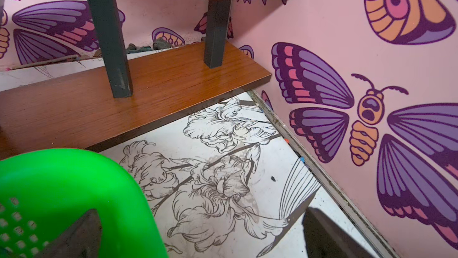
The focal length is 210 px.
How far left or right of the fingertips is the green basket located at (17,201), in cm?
Left: 11.6 cm
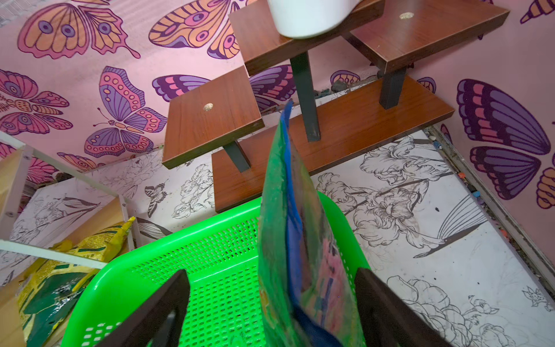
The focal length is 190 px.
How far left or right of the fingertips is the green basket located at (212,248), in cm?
Left: 9.4 cm
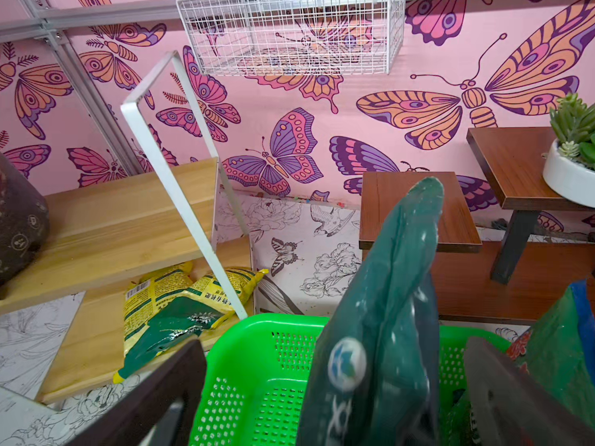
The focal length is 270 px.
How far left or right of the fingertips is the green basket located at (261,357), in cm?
Left: 10.2 cm
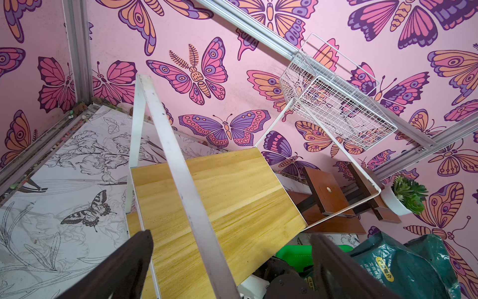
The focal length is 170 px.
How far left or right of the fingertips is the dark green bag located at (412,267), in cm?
Right: 26.0 cm
